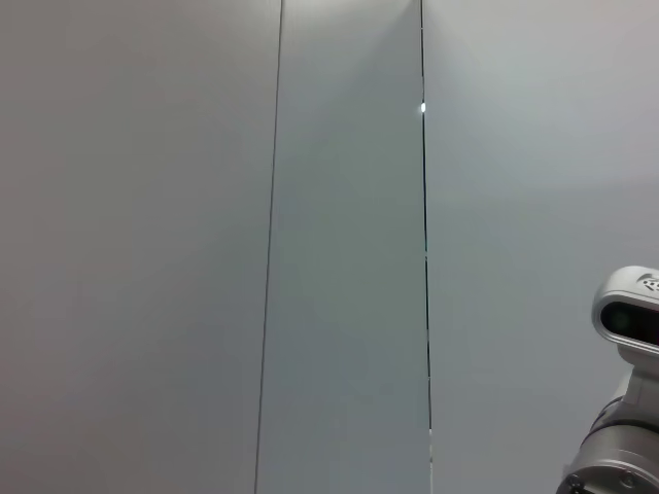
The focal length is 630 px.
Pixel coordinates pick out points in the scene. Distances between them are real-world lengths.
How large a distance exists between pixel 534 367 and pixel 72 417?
24.45 inches

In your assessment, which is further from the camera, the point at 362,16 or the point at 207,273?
the point at 362,16

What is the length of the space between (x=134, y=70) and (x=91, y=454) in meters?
0.340

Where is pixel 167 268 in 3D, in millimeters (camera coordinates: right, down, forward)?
(-145, 18, 588)

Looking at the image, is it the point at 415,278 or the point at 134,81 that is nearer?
the point at 134,81

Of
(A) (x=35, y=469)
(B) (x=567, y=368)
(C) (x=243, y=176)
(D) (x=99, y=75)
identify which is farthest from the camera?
(B) (x=567, y=368)

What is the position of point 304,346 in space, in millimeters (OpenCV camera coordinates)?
(-22, 114, 736)

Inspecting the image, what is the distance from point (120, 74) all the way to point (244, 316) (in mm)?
266

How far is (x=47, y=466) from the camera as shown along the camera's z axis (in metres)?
0.466

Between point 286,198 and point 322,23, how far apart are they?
27.6 centimetres

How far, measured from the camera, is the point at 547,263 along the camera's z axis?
892 millimetres

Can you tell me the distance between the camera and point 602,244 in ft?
2.819

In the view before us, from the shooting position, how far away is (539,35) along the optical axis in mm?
968

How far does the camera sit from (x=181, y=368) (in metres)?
0.584

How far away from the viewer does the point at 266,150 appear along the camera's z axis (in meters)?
0.728

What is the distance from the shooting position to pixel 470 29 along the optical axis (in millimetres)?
1035

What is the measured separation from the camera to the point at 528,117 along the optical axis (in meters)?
0.950
